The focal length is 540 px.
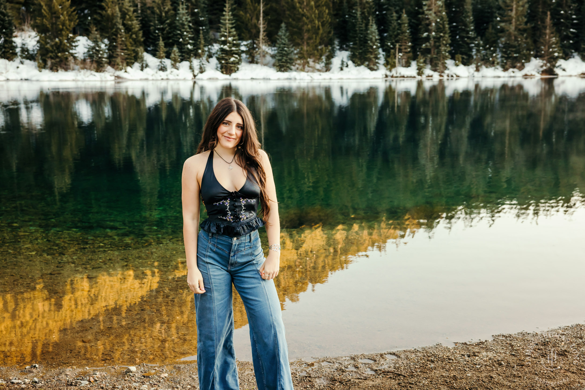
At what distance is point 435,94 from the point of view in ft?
122

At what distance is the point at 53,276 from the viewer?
20.6 ft

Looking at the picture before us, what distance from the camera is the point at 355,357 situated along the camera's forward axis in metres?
4.20

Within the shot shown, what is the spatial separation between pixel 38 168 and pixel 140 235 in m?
6.49

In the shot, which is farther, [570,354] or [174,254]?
[174,254]

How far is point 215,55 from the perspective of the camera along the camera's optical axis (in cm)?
6775

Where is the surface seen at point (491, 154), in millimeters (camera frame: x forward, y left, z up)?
(14578, -5340, 1077)

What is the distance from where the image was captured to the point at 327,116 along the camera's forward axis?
23266mm

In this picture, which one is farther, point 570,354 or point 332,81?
point 332,81

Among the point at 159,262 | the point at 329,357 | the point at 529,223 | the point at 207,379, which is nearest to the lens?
the point at 207,379

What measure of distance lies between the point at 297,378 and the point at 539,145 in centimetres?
1442

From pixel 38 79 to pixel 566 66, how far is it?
222 feet

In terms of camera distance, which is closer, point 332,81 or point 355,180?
point 355,180

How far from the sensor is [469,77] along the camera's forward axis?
7375 cm

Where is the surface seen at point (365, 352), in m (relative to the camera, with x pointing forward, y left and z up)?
(4.36, -0.59, -1.27)

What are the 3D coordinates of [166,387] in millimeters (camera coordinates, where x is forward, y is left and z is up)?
(3721, 861, -1318)

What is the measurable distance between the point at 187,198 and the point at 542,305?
3953 millimetres

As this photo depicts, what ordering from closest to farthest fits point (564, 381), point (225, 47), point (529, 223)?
point (564, 381), point (529, 223), point (225, 47)

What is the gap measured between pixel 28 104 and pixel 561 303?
28953mm

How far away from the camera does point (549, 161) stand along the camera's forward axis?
1357cm

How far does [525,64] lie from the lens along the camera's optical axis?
251 ft

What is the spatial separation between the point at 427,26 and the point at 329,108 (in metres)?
54.2

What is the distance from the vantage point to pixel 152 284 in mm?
5973
